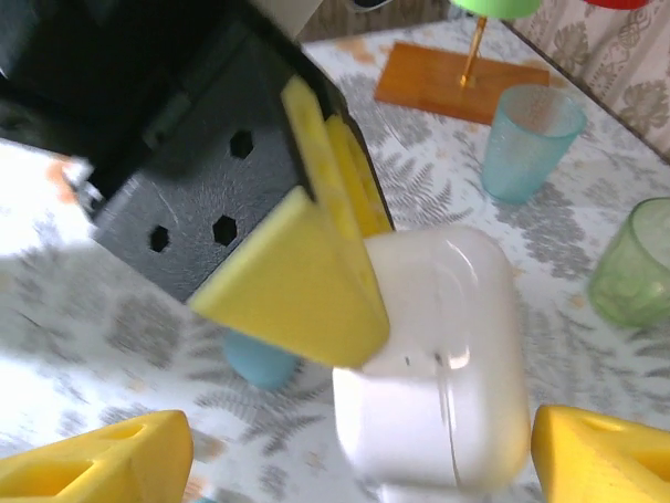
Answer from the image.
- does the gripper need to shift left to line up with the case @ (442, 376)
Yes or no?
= no
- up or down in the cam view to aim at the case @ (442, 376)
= up
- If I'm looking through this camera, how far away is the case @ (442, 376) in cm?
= 8.9
